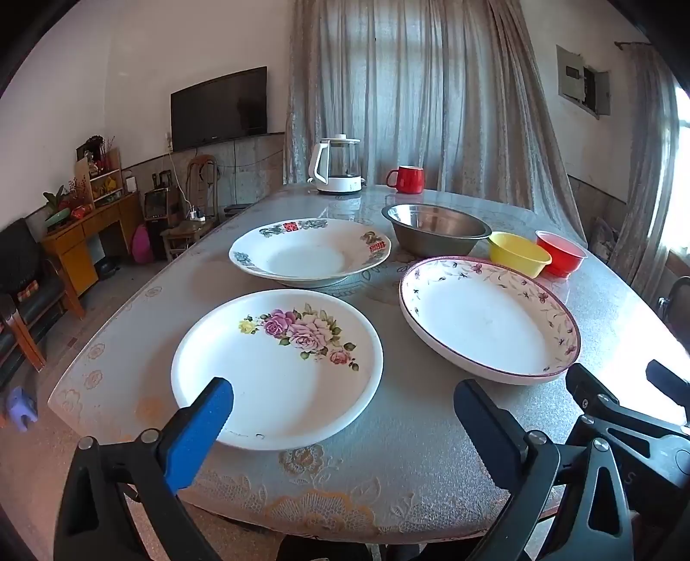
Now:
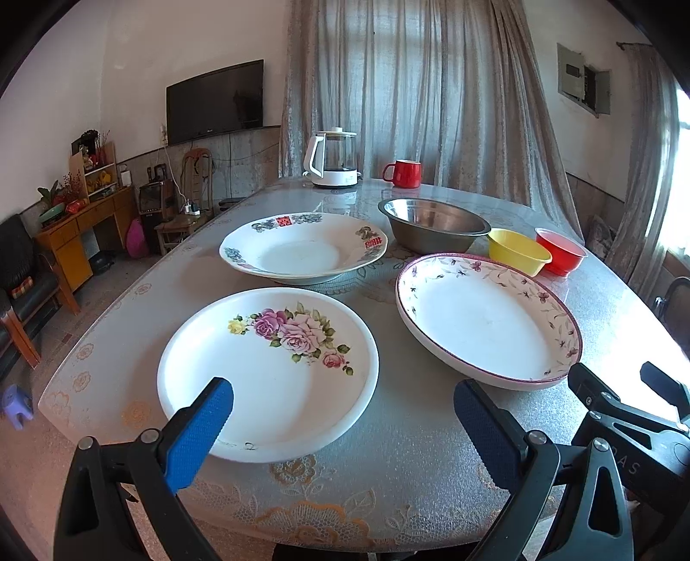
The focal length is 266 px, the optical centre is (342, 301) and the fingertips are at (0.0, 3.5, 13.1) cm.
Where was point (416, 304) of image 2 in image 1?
[418, 304]
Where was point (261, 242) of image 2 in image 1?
[269, 247]
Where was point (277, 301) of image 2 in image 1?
[285, 303]
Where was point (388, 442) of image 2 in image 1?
[392, 433]
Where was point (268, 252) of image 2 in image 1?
[276, 256]
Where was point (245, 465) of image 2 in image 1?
[256, 454]
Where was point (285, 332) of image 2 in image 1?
[293, 332]
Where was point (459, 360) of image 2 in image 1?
[461, 356]
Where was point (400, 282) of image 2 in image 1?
[403, 284]
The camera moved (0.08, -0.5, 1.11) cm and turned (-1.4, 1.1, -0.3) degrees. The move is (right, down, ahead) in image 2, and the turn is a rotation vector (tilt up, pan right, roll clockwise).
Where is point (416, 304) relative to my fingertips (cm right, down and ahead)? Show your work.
Match in image 1: (418, 304)
Lens distortion: small
Without the rotation = (418, 304) rotated by (1.4, -1.1, 0.3) degrees = (413, 298)
Disparity in y = 298 - 304 = -6 px, too small to triangulate
Depth by eye ≈ 25.1 cm
Right of the camera = (x - centre x) × depth / focal length = (416 - 342) × 25.1 / 266 = 7.0 cm
Down from the camera = (y - centre y) × depth / focal length = (304 - 301) × 25.1 / 266 = 0.3 cm
Offset = (right, down, depth) - fingertips = (7.0, 0.3, 25.1) - (0.0, 3.5, 13.1) = (7.0, -3.2, 12.0) cm
Would closing now pinch that exact spot? no
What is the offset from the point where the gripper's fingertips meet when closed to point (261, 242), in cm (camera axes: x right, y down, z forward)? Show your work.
Match in image 1: (269, 247)
Lens distortion: small
Without the rotation = (269, 247) rotated by (1.4, -1.1, 0.3) degrees = (263, 239)
Disparity in y = 239 - 242 = -3 px, too small to triangulate
Depth by eye ≈ 33.5 cm
Right of the camera ≈ -10.7 cm
Down from the camera ≈ -7.8 cm
Offset = (right, down, depth) - fingertips = (-10.7, -7.8, 33.5) - (0.0, 3.5, 13.1) = (-10.7, -11.3, 20.4) cm
Would closing now pinch that exact spot? no
